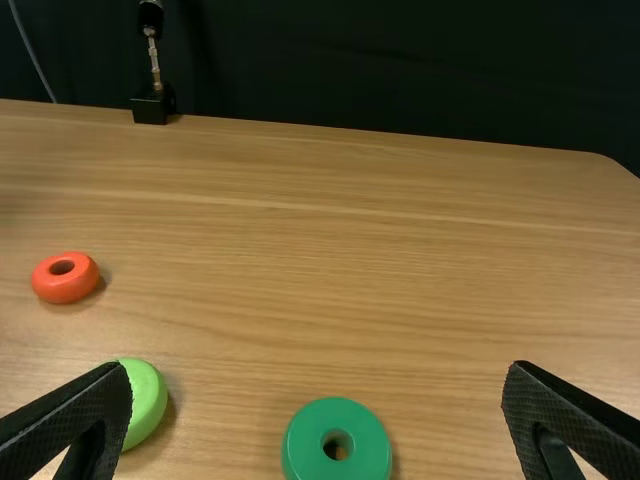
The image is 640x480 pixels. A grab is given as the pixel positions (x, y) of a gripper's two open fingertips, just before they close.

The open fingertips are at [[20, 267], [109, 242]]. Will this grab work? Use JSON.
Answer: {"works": false, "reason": "misses"}

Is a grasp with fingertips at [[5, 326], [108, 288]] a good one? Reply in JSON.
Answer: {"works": false, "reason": "slips"}

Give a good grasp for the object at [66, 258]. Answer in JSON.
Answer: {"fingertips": [[19, 301], [114, 268]]}

